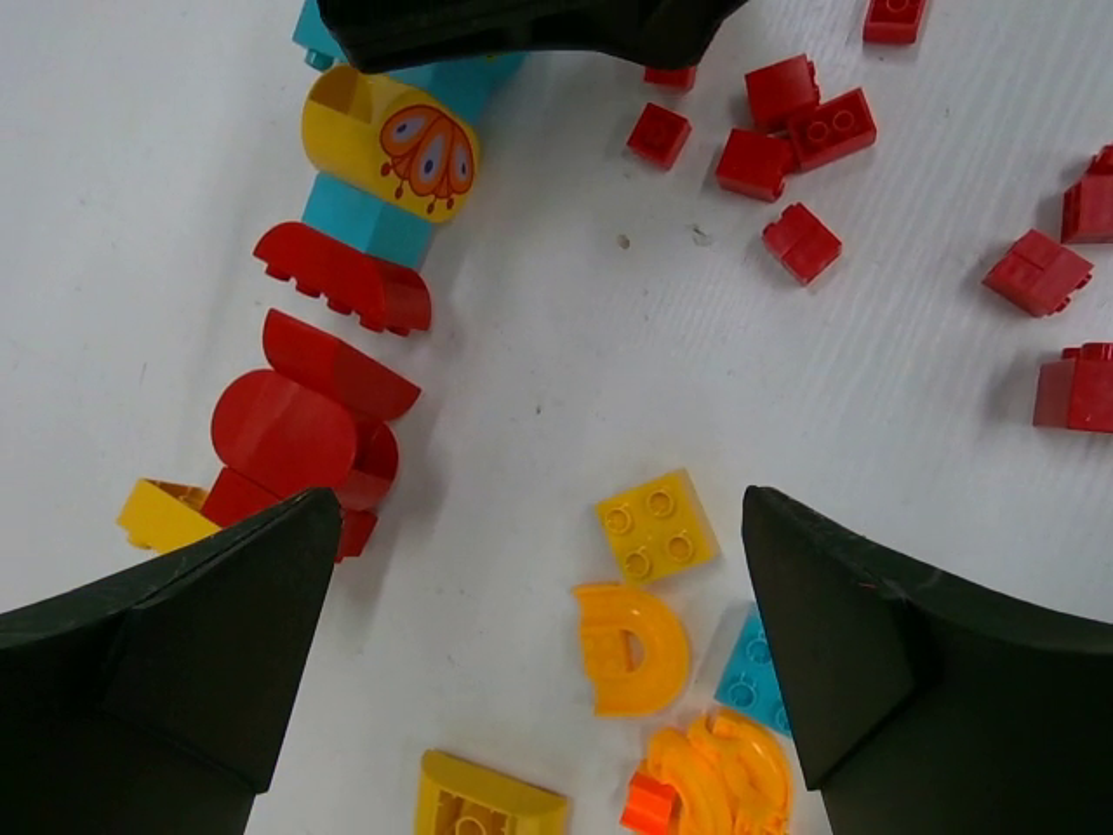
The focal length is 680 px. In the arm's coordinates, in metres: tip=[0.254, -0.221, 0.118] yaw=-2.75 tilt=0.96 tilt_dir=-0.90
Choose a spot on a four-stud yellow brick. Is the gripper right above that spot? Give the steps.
Four-stud yellow brick: pixel (658, 531)
Spot straight below the gripper: (643, 478)
Offset right in the picture ≈ 0.006 m
Offset up in the picture ≈ -0.018 m
Picture right, in the arm's axes = (cos(yaw), sin(yaw)) = (cos(-2.75), sin(-2.75)) = (-0.924, -0.382)
Picture up, in the arm's axes = (-sin(yaw), cos(yaw)) = (0.382, -0.924)
Move = offset right × picture right + offset up × picture up = 0.006 × (-0.924, -0.382) + (-0.018) × (0.382, -0.924) = (-0.012, 0.014) m
Target = tip + move = (0.254, -0.221) + (-0.012, 0.014) = (0.242, -0.207) m
Length of the move = √((-0.012)² + 0.014²) = 0.018 m
Lined up (within 0.02 m)? 0.018 < 0.02, so yes
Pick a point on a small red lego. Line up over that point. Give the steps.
Small red lego: pixel (1037, 273)
Spot straight below the gripper: (643, 478)
Offset right in the picture ≈ 0.116 m
Offset up in the picture ≈ 0.059 m
Picture right, in the arm's axes = (cos(yaw), sin(yaw)) = (cos(-2.75), sin(-2.75)) = (-0.924, -0.382)
Picture up, in the arm's axes = (-sin(yaw), cos(yaw)) = (0.382, -0.924)
Move = offset right × picture right + offset up × picture up = 0.116 × (-0.924, -0.382) + 0.059 × (0.382, -0.924) = (-0.085, -0.099) m
Target = tip + move = (0.254, -0.221) + (-0.085, -0.099) = (0.169, -0.320) m
Length of the move = √((-0.085)² + (-0.099)²) = 0.130 m
Lined up to begin with (within 0.02 m)? 0.130 ≥ 0.02, so no
